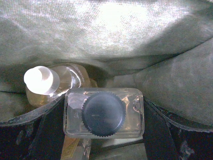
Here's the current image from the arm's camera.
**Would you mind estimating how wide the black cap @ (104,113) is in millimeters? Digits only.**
32

